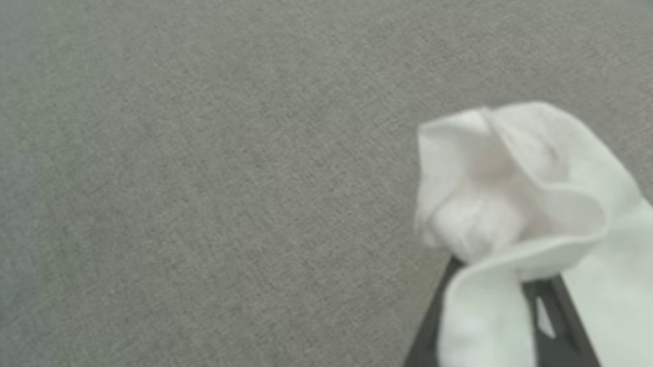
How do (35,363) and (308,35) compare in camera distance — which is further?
(308,35)

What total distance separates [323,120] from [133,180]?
9.3 cm

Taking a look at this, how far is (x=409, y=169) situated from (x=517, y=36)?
0.364 ft

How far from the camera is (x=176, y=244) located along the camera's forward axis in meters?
0.29

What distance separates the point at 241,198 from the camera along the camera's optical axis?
293 mm

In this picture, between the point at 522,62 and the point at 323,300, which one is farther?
the point at 522,62

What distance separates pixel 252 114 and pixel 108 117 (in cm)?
7.7

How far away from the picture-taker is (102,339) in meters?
0.27

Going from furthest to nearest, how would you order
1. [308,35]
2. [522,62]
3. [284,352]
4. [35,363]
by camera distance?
[308,35]
[522,62]
[35,363]
[284,352]

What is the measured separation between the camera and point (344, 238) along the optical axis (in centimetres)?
26.6

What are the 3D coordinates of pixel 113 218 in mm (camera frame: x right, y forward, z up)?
(-94, 307, -17)

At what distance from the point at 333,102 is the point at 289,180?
5.2 centimetres

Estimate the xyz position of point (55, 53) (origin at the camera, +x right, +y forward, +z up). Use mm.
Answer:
(-152, 397, 74)

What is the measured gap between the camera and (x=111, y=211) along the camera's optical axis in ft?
1.02

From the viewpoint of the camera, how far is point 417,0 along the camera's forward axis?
36.1 cm

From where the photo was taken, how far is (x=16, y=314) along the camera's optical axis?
29.0cm

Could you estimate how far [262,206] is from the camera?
287 millimetres
